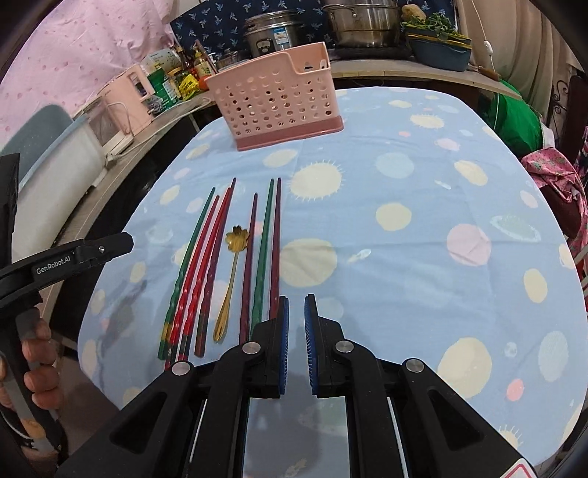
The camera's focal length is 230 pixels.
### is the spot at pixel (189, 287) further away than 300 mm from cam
no

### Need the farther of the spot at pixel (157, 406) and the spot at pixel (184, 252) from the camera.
the spot at pixel (184, 252)

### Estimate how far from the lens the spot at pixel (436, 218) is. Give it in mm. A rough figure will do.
about 187 mm

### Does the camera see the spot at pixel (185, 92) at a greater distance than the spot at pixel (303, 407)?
yes

